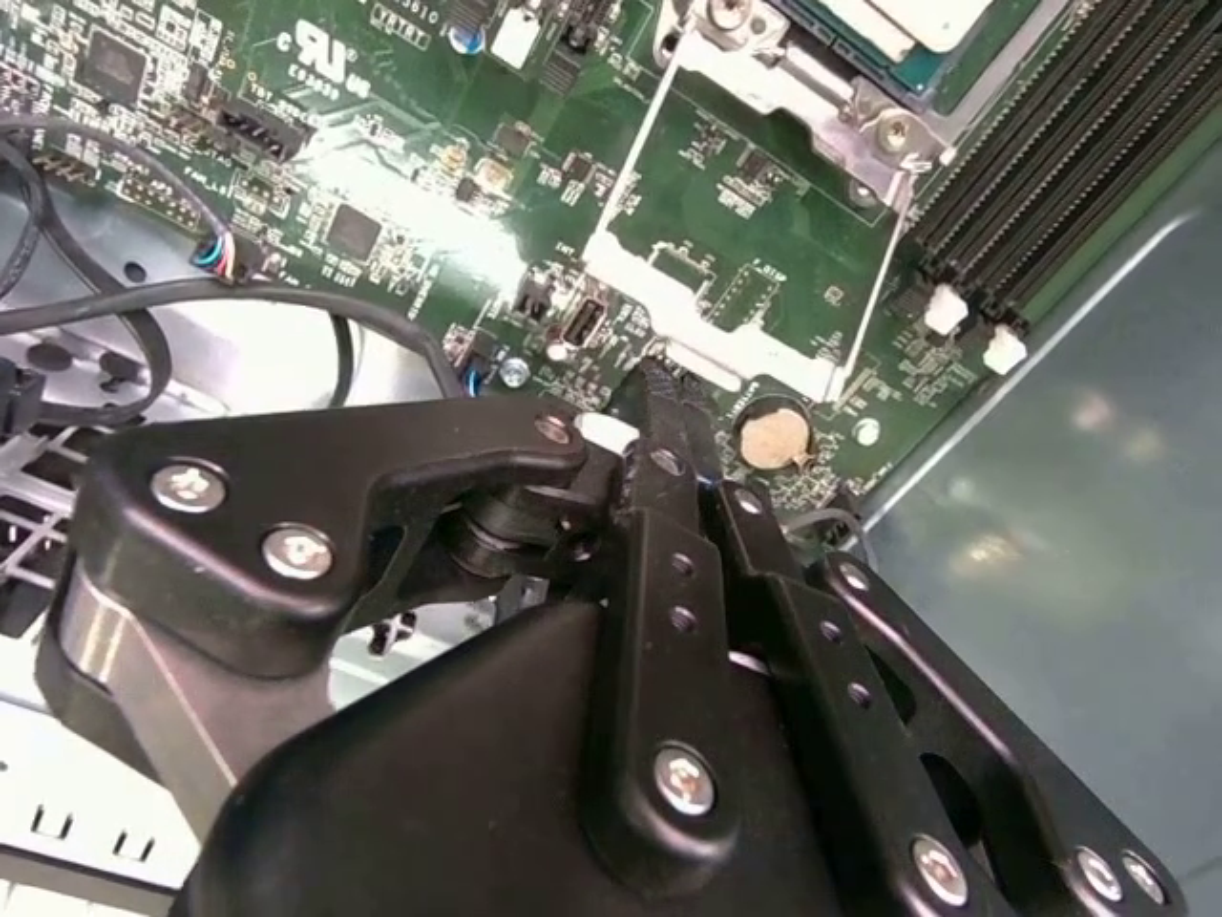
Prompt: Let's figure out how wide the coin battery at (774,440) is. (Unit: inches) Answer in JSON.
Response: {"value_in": 0.8}

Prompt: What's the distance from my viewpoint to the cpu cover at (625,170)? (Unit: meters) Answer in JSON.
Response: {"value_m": 0.174}

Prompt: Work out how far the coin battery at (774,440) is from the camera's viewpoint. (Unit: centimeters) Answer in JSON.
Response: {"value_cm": 21.1}

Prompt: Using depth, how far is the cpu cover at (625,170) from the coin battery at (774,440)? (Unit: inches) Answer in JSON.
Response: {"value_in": 3.3}

